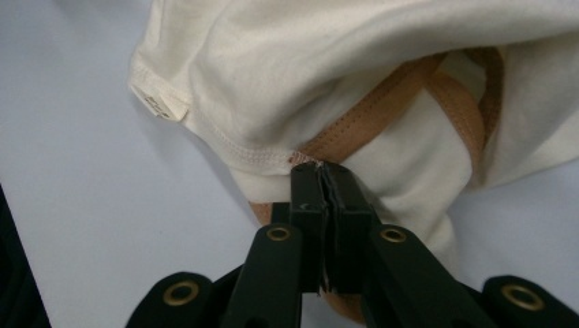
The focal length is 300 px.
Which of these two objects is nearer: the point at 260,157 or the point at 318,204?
the point at 318,204

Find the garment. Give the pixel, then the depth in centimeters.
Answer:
[342,67], 7.9 centimeters

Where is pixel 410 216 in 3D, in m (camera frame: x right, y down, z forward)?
(0.036, 0.016, 0.089)

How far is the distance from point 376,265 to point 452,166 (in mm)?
42

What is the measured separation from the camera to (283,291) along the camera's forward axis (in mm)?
53

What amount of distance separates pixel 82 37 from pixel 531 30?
0.215 metres

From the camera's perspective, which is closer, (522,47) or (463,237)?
(522,47)

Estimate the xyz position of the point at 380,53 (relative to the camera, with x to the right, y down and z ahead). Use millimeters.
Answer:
(23, -28, 76)

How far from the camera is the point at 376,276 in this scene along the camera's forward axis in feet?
0.210

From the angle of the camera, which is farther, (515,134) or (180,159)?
(180,159)

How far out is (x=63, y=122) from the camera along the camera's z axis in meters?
0.153

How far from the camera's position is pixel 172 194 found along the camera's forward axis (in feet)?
0.417

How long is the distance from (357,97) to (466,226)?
5.6cm

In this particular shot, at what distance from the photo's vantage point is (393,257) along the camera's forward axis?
2.44 inches

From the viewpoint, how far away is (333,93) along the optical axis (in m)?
0.088

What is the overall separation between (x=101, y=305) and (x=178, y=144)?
0.232 ft

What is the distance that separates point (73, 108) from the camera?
0.510 ft

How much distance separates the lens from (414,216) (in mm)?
88
